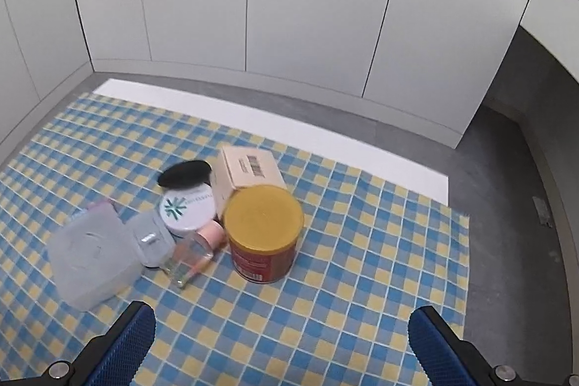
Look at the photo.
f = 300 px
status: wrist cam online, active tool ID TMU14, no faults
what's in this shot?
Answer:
A group of small containers, a box and a dark oval item sit on a checkered cloth in front of pale cabinet doors, with gripper tips at the bottom edge.
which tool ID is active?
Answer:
TMU14
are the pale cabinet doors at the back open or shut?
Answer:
They're shut.
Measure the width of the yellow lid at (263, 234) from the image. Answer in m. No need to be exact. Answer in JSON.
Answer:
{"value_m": 0.06}
